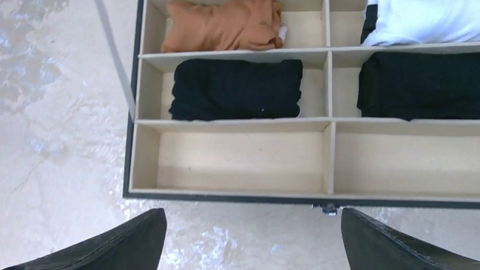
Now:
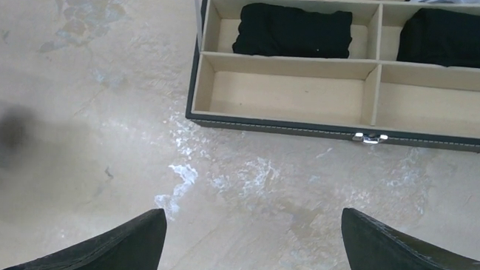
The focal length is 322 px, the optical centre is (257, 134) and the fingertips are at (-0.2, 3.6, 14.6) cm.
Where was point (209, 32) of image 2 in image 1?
[145, 95]
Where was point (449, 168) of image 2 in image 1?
[426, 224]
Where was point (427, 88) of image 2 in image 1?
[393, 135]
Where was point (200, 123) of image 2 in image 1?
[144, 197]
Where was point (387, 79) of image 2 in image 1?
[347, 130]
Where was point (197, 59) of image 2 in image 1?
[131, 130]
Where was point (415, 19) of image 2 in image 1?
[371, 63]
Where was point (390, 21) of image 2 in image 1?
[345, 63]
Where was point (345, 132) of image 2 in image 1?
[303, 203]
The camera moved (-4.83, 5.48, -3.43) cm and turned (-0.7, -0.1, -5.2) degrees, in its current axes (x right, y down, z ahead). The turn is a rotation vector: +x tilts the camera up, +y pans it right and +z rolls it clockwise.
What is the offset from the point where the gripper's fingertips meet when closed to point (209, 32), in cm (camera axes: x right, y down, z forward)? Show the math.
Match in image 1: (145, 95)
Lens distortion: small
Without the rotation = (145, 95) rotated by (0.7, 0.1, 5.2) degrees = (150, 81)
Shift in x = 150 - 209 = -59 px
Pixels from centre = 150 - 257 = -107 px
Depth = (focal length × move right - pixels from centre × move ahead) / shift = (322 × (-4.83) - (-107) × (-3.43)) / (-59) = (-1555.26 - 367.01) / (-59) = -1922.27 / (-59) = 32.6 cm
Right of the camera = (x - centre x) × depth / focal length = (209 - 257) × 32.6 / 322 = -4.9 cm
Down from the camera = (y - centre y) × depth / focal length = (32 - 134) × 32.6 / 322 = -10.3 cm
Offset = (right, down, depth) - fingertips = (-4.9, -10.3, 32.6) - (-0.2, 3.6, 14.6) = (-4.7, -13.9, 18.0) cm
Would the fingertips close on that exact spot? no
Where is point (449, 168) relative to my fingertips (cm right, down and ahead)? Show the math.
Match in image 1: (426, 224)
Lens distortion: small
Without the rotation = (426, 224) rotated by (0.7, 0.1, 5.2) degrees = (417, 235)
Shift in y = 235 - 168 = 67 px
Pixels from centre = 235 - 134 = 101 px
Depth = (focal length × move down - pixels from centre × move ahead) / shift = (322 × 5.48 - 101 × (-3.43)) / 67 = (1764.56 - (-346.43)) / 67 = 2110.99 / 67 = 31.5 cm
Right of the camera ≈ 19.0 cm
Down from the camera ≈ 3.3 cm
Offset = (right, down, depth) - fingertips = (19.0, 3.3, 31.5) - (-0.2, 3.6, 14.6) = (19.2, -0.3, 16.9) cm
Would the fingertips close on that exact spot? no
